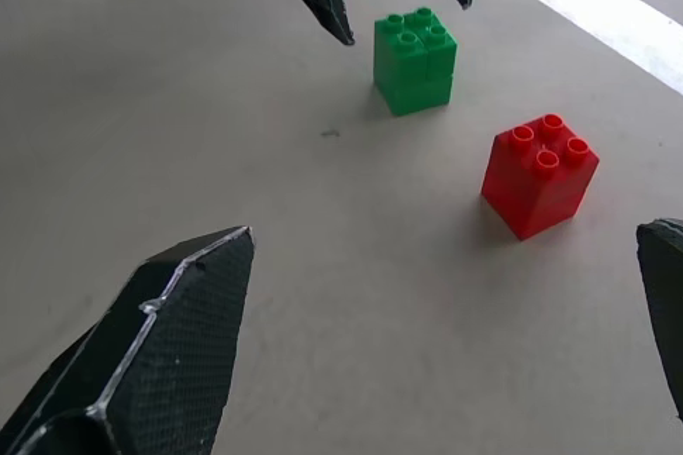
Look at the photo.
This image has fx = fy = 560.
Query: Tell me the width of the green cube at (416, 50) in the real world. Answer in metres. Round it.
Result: 0.04
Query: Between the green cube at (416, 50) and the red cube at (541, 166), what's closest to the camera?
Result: red cube
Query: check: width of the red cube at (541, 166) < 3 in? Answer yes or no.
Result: yes
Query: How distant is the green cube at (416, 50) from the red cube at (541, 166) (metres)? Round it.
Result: 0.09
